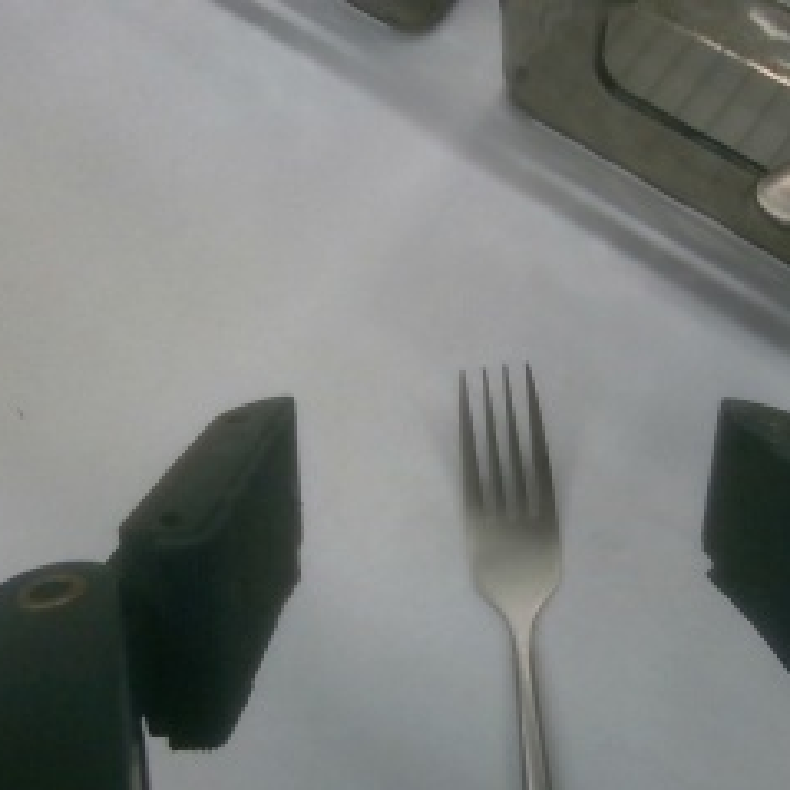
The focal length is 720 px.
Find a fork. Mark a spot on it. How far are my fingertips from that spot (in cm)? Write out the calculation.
Where the fingertips would meet: at (495, 439), depth ≈ 11.2 cm
Fork: at (517, 547), depth ≈ 18.8 cm
Forward = object depth - fingertip depth = 18.8 - 11.2 = 7.6 cm
Right of the fingertips ≈ 1.2 cm
Down from the fingertips ≈ 3.3 cm
Total distance = sqrt(forward^2 + right^2 + down^2) = sqrt(7.6^2 + 1.2^2 + 3.3^2) = 8.4 cm
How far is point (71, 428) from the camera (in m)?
0.21
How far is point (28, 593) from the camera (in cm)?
6.5
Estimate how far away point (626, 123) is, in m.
0.19
